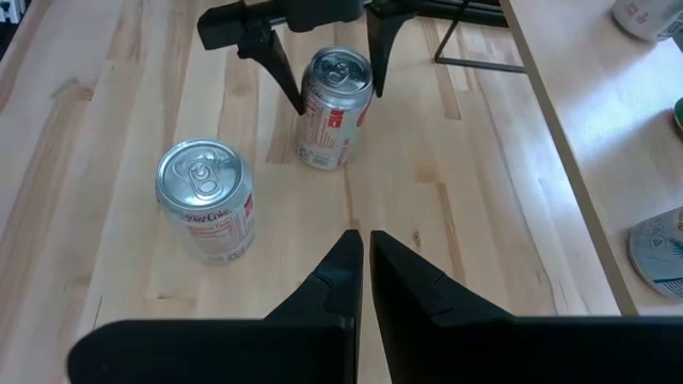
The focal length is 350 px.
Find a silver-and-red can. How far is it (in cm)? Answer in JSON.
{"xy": [333, 107], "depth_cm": 29.0}
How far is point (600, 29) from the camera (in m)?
0.353
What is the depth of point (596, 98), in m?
0.303
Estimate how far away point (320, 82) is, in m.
0.284
